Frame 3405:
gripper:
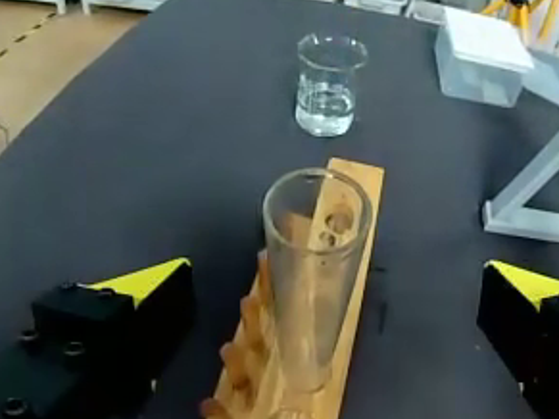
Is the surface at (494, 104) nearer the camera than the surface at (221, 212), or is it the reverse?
The surface at (221, 212)
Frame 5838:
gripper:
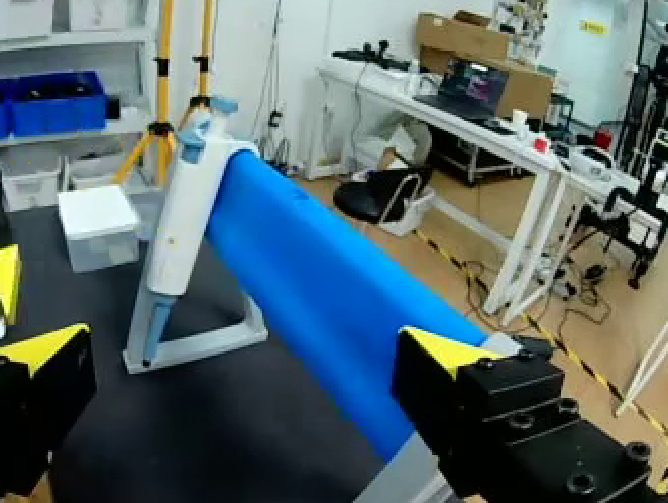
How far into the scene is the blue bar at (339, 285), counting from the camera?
192 mm
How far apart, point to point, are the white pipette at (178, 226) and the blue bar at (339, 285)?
131 mm
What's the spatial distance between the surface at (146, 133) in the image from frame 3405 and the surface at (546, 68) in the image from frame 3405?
531 mm
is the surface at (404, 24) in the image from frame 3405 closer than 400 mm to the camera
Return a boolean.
False
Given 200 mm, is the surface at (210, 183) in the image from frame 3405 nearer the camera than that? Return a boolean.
False
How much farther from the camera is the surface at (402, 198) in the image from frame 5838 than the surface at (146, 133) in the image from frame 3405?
1330 mm
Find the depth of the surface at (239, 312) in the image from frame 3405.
278 mm
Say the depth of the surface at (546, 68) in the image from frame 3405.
459 mm
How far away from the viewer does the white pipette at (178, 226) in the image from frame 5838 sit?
265 mm
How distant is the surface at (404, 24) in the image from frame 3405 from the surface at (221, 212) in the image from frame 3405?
444 mm
